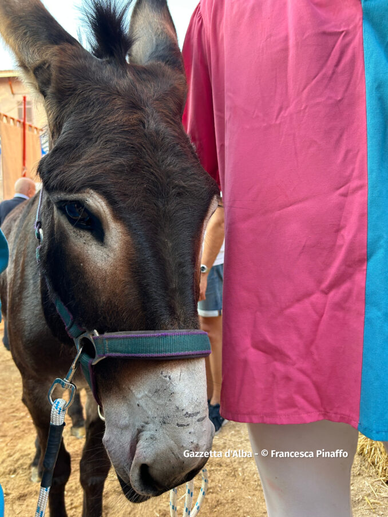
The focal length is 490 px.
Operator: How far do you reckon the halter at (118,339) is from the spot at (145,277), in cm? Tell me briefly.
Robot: distance from the halter at (118,339) to the spot at (145,277) is roughly 10 cm
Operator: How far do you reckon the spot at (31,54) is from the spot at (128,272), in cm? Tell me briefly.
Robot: distance from the spot at (31,54) to the spot at (128,272) is roughly 43 cm
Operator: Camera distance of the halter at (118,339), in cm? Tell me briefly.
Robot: In this image, the depth of the halter at (118,339) is roughly 71 cm.
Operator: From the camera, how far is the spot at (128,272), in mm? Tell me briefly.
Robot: Seen from the camera, the spot at (128,272) lies at a depth of 722 mm.
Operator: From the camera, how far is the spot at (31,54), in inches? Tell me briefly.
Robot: The estimated depth of the spot at (31,54) from the camera is 33 in.
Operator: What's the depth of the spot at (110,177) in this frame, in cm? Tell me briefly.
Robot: The spot at (110,177) has a depth from the camera of 72 cm.
